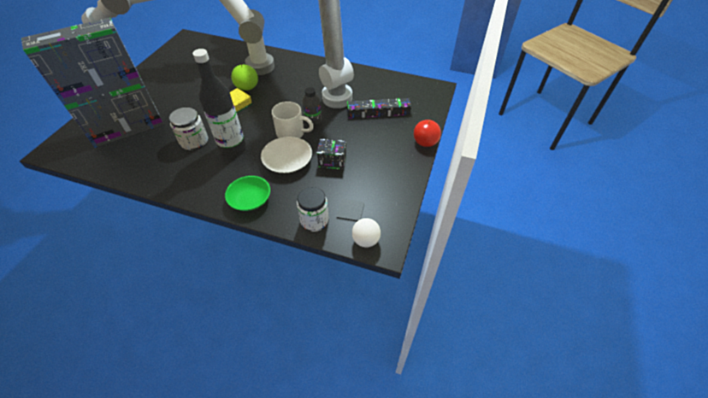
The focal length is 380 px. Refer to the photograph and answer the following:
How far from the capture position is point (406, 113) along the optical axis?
120.6 centimetres

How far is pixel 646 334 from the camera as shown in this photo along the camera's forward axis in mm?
1507

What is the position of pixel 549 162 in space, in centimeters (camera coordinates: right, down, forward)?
(108.6, -20.2, 210.3)

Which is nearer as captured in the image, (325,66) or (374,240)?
(374,240)

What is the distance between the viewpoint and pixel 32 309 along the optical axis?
1595 millimetres

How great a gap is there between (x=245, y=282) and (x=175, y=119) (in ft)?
2.753

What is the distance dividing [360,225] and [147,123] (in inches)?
29.24

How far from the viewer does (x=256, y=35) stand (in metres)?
1.238

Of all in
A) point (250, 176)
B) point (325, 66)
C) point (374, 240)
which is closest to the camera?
point (374, 240)

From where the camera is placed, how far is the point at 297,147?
3.631ft

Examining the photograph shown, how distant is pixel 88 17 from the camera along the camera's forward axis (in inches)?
46.34

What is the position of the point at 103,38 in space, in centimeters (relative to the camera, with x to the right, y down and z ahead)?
(-60.8, -39.0, 95.1)

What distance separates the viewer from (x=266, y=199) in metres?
0.964

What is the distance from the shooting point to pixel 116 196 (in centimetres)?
196.2

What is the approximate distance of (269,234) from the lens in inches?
36.81

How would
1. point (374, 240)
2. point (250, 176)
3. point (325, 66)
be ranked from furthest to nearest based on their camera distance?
point (325, 66)
point (250, 176)
point (374, 240)

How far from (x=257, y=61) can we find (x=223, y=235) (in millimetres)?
855

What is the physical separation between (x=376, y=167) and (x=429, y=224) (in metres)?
0.860

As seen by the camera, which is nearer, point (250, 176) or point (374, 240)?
point (374, 240)

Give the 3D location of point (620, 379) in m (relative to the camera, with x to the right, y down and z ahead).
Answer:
(0.995, 0.676, 1.404)

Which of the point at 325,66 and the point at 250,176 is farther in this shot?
the point at 325,66

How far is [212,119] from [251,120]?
21.3cm

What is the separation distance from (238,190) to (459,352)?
104.7 centimetres
